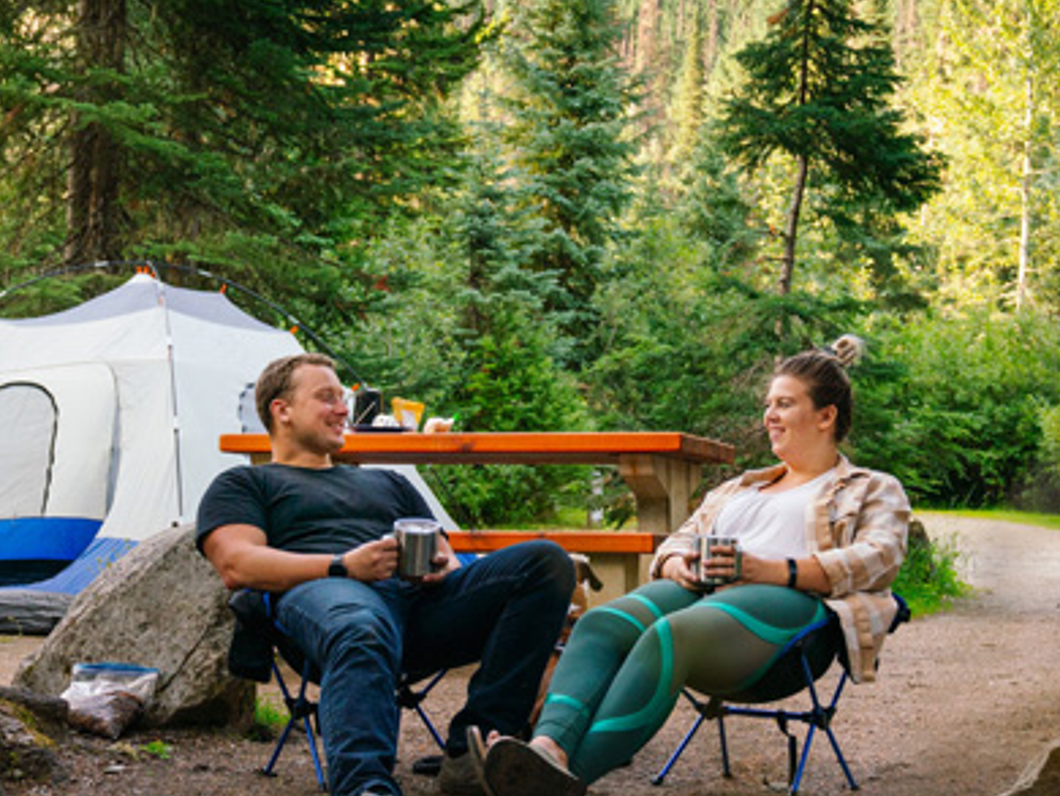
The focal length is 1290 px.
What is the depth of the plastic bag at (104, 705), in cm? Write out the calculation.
Opposite edges: (60, 696), (153, 696)
Real span ≈ 29.1 cm
Span in pixels = 153 - 60 = 93 px
Depth = focal length · real span / span in pixels = 1290 · 29.1 / 93 = 403.6 cm
